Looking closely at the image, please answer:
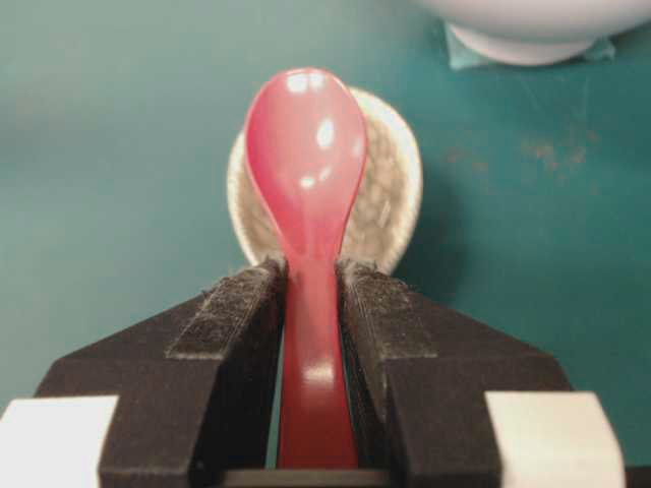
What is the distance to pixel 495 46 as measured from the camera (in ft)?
0.844

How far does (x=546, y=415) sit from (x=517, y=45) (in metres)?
0.205

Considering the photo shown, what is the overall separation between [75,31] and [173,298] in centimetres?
16.4

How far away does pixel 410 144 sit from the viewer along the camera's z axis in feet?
0.693

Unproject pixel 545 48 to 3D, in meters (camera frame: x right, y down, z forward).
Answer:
(0.086, -0.079, 0.254)

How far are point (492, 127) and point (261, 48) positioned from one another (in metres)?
0.109

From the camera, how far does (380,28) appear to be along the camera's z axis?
0.960 feet

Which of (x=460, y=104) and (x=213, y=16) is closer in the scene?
(x=460, y=104)

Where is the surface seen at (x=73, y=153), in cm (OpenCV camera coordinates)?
(-10.1, -4.1, 26.8)

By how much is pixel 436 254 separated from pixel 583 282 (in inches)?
1.87

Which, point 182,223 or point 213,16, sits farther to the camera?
point 213,16

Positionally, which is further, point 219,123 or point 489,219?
point 219,123

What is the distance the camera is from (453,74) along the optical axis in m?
0.272

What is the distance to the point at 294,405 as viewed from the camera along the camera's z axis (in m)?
0.142

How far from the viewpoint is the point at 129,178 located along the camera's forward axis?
258 millimetres

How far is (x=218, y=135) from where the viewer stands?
26.6cm

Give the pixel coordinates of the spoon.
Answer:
(307, 142)

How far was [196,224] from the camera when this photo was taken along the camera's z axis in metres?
0.242
